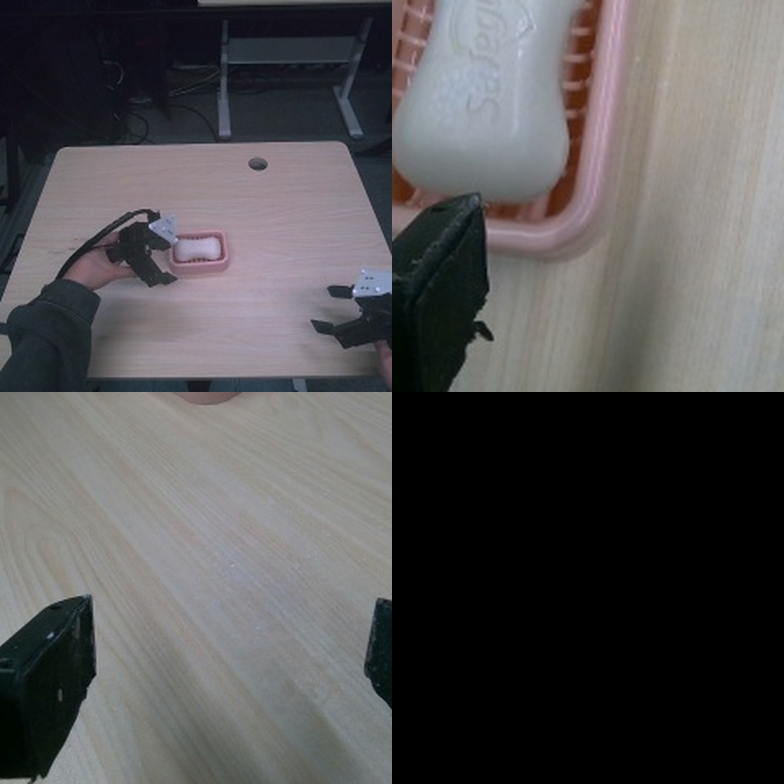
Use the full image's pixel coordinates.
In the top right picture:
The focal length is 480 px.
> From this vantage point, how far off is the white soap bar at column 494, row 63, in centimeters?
13.0 cm
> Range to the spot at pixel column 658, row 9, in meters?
0.179 m
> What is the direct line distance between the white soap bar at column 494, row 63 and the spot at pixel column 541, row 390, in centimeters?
10.5 cm
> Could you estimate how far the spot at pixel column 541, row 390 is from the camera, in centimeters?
15.9 cm
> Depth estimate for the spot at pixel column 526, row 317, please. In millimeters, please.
163 mm
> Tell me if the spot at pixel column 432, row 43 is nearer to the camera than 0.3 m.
yep
